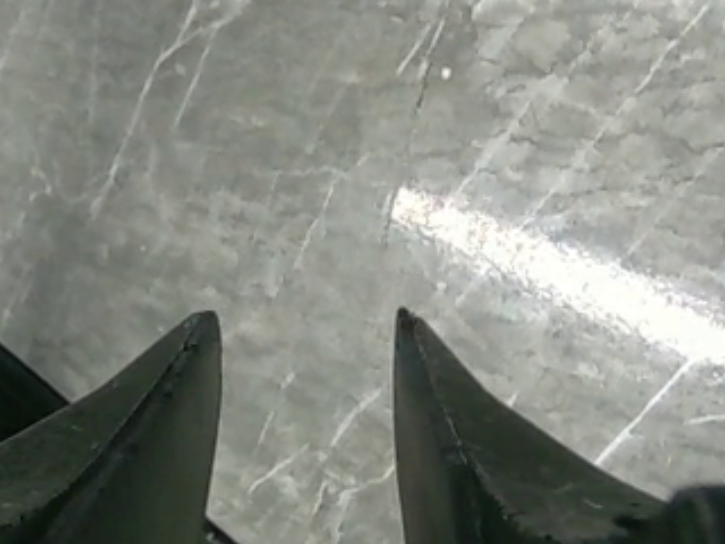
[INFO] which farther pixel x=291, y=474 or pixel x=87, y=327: Pixel x=87, y=327
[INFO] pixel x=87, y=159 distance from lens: 50.1 cm
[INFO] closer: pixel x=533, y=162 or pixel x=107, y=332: Pixel x=533, y=162
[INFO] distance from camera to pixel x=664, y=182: 30.0 cm
